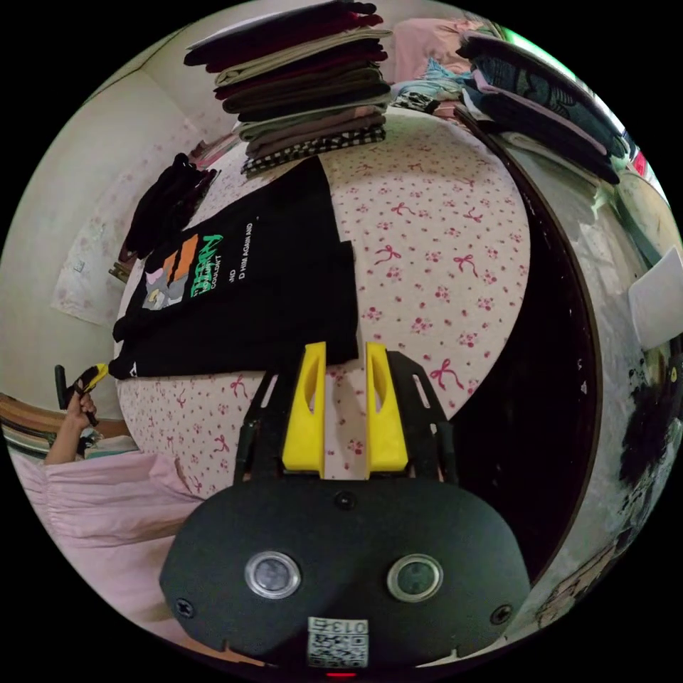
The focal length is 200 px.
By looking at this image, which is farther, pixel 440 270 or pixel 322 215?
pixel 322 215

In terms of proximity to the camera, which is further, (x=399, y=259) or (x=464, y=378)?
(x=399, y=259)

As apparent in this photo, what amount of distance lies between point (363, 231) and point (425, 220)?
87mm

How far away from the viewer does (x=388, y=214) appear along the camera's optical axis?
0.24 meters

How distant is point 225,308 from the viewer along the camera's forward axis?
10.96 inches

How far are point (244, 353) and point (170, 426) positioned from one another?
0.23 metres

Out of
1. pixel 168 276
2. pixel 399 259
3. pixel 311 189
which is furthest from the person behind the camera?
pixel 168 276

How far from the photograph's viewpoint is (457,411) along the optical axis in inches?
6.76

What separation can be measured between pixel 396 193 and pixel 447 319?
22.1cm

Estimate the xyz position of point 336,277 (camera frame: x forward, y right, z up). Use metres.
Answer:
(0.237, -0.008, 0.085)

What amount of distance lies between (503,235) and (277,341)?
33.6 centimetres

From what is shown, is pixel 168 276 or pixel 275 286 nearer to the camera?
pixel 275 286

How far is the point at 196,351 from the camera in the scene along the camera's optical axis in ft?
0.91

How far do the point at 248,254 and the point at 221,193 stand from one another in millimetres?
389

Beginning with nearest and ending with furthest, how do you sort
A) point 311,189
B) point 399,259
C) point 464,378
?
point 464,378 → point 399,259 → point 311,189

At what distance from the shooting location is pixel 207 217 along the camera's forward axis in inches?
15.98

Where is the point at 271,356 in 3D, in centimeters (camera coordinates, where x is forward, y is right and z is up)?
(23.4, -8.7, -1.3)

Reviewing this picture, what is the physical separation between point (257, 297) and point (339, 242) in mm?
138

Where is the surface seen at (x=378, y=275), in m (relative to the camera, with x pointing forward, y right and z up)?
(0.226, 0.043, 0.084)

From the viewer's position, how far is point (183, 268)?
360mm

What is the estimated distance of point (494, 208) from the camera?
20.3 centimetres

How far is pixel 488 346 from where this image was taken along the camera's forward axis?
0.573 feet

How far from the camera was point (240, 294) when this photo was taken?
275mm
